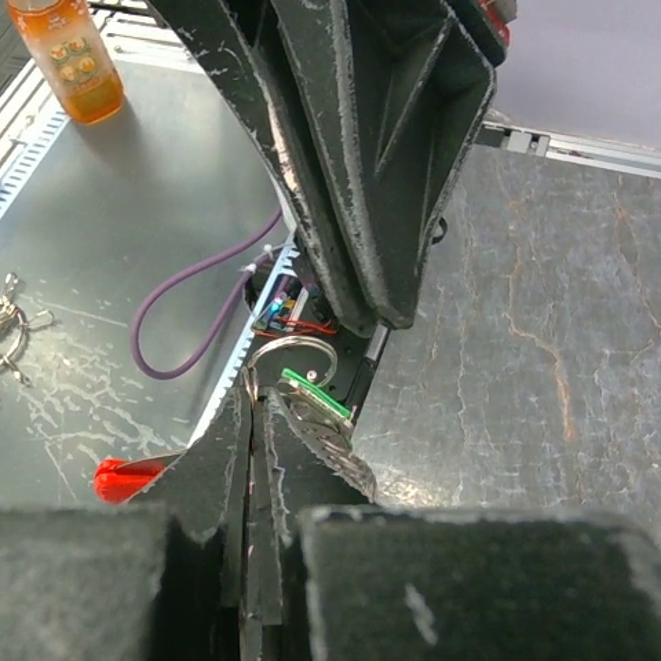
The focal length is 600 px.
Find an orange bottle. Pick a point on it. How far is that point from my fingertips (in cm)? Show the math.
Where the fingertips would meet: at (253, 399), depth ≈ 15.0 cm
Orange bottle: at (81, 86), depth ≈ 68.0 cm
Forward = object depth − fingertip depth = 68.0 − 15.0 = 53.0 cm
Right of the fingertips ≈ -20.3 cm
Down from the fingertips ≈ -30.0 cm
Total distance = √(forward² + right² + down²) = √(53.0² + (-20.3)² + (-30.0)²) = 64.2 cm
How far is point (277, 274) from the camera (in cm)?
59.7
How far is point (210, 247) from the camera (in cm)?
62.5
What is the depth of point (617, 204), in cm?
57.2
